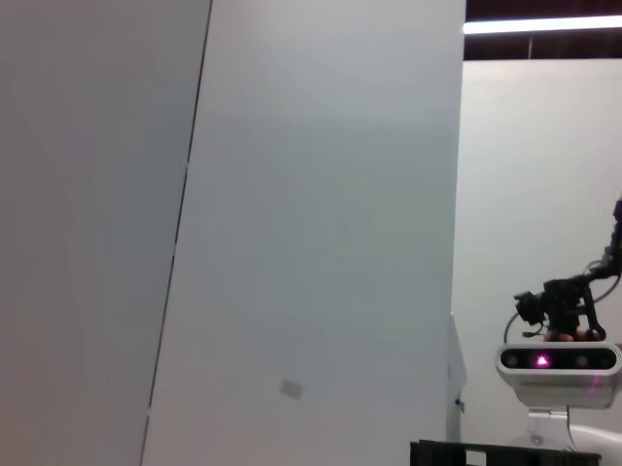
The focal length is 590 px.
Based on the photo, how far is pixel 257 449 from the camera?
76.7 cm

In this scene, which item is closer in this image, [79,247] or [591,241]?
[79,247]

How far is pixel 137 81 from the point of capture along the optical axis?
744 mm

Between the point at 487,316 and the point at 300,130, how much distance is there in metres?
1.797

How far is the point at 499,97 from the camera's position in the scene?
2.654m

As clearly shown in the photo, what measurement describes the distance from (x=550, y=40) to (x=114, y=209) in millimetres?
3774

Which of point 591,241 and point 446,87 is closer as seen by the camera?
point 446,87

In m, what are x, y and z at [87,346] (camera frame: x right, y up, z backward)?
(-0.241, -0.123, -0.664)

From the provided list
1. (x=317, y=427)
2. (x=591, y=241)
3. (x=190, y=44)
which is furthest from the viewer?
(x=591, y=241)

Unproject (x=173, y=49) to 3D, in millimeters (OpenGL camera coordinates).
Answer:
(-183, 261, -834)

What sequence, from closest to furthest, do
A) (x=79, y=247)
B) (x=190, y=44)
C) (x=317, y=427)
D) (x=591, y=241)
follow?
(x=79, y=247) → (x=317, y=427) → (x=190, y=44) → (x=591, y=241)

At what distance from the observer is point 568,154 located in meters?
2.523

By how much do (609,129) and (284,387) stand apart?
2285 mm

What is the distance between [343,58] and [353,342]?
415 millimetres

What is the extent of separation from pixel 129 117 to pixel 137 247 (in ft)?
0.530

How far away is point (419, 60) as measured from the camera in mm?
852

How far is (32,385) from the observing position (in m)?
0.579

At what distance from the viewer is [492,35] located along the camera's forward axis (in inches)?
152.87

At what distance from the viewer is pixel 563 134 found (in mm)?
2549

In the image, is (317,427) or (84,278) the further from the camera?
(317,427)

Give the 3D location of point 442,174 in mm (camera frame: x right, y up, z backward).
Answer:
(187, 83, -802)

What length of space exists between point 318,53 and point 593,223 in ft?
6.386

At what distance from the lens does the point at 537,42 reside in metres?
3.813
